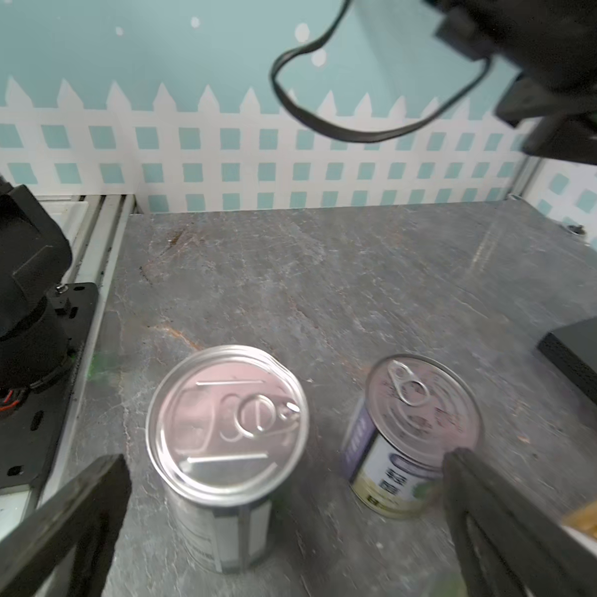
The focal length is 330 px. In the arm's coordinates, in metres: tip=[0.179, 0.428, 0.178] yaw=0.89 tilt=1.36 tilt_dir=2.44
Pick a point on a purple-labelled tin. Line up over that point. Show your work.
Purple-labelled tin: at (409, 439)
Spot straight below the gripper: below the picture
Error right in the picture ≈ 0.081 m
Error up in the picture ≈ 0.062 m
Picture right, in the arm's axes = (cos(yaw), sin(yaw)) = (cos(0.89), sin(0.89)) = (0.629, 0.777)
Picture up, in the arm's axes = (-sin(yaw), cos(yaw)) = (-0.777, 0.629)
Move = error right × picture right + error up × picture up = 0.081 × (0.629, 0.777) + 0.062 × (-0.777, 0.629) = (0.003, 0.102) m
New position = tip + move = (0.179, 0.428) + (0.003, 0.102) = (0.182, 0.530) m
Distance to move = √(0.003² + 0.102²) = 0.102 m
Lined up before moving (within 0.02 m)? 0.102 ≥ 0.02, so no
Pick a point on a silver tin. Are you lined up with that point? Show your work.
Silver tin: at (227, 429)
Spot straight below the gripper: below the picture
Error right in the picture ≈ -0.024 m
Error up in the picture ≈ 0.042 m
Picture right, in the arm's axes = (cos(yaw), sin(yaw)) = (cos(0.89), sin(0.89)) = (0.629, 0.777)
Picture up, in the arm's axes = (-sin(yaw), cos(yaw)) = (-0.777, 0.629)
Move = error right × picture right + error up × picture up = -0.024 × (0.629, 0.777) + 0.042 × (-0.777, 0.629) = (-0.048, 0.008) m
New position = tip + move = (0.179, 0.428) + (-0.048, 0.008) = (0.131, 0.436) m
Distance to move = √((-0.048)² + 0.008²) = 0.049 m
Lined up (within 0.02 m)? 0.049 ≥ 0.02, so no
